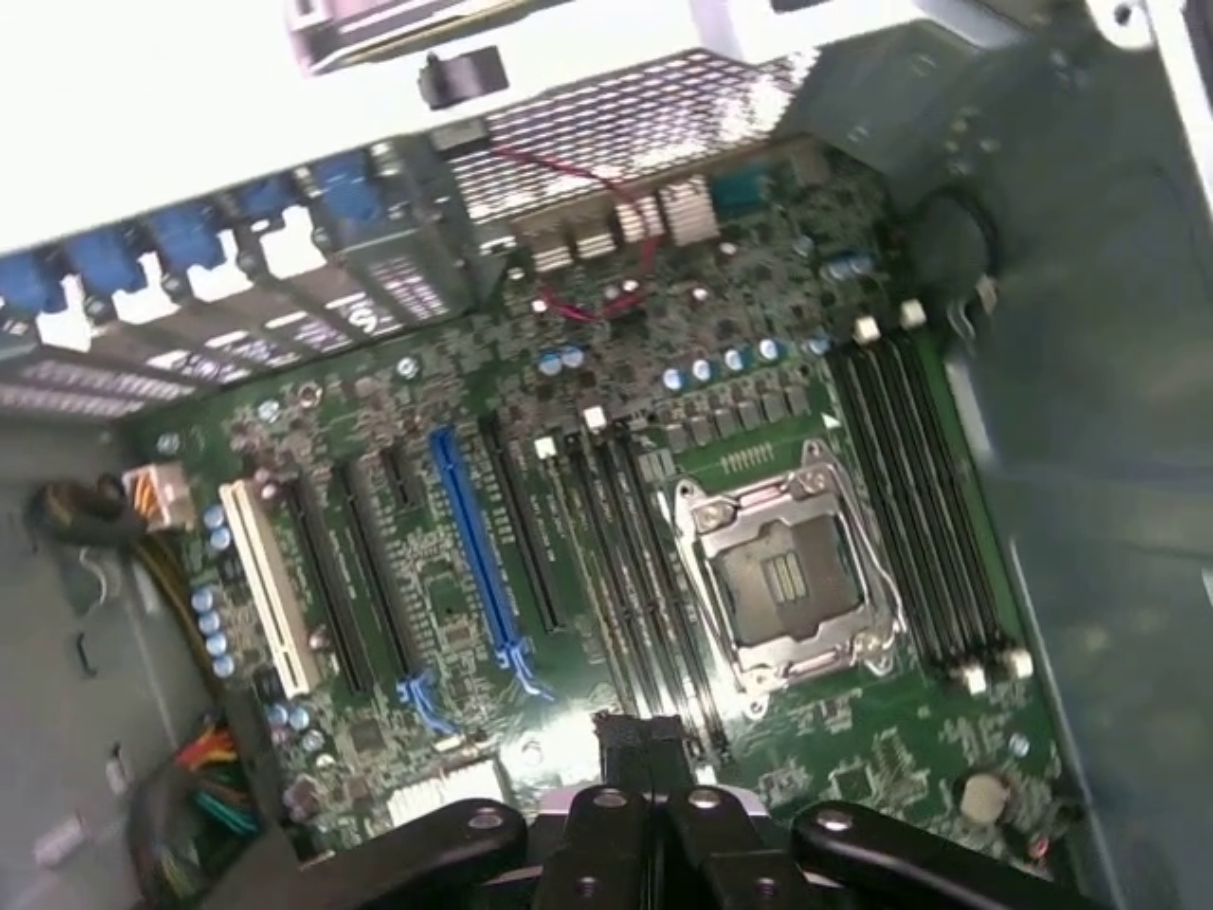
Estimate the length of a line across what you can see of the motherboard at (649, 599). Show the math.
Real size ≈ 31.0 cm
Edges: (270, 729), (977, 488)
Size in the image = √((977 − 270)² + (729 − 488)²) = 747 px
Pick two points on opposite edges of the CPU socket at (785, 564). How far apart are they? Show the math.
Real size ≈ 8.2 cm
Edges: (761, 482), (818, 673)
Size in the image = √((818 − 761)² + (673 − 482)²) = 199 px
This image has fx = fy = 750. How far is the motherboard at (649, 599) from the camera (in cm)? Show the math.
Depth = focal length × real size ÷ size in the image = 750 × 31.0 ÷ 747 = 31.1 cm
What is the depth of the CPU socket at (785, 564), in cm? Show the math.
Depth = focal length × real size ÷ size in the image = 750 × 8.2 ÷ 199 = 30.9 cm
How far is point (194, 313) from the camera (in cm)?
21.1
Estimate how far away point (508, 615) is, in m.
0.300
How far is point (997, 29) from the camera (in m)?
0.180
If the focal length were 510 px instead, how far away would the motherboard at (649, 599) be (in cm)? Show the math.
Depth = focal length × real size ÷ size in the image = 510 × 31.0 ÷ 747 = 21.2 cm
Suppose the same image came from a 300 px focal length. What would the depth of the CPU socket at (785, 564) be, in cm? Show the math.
Depth = focal length × real size ÷ size in the image = 300 × 8.2 ÷ 199 = 12.4 cm
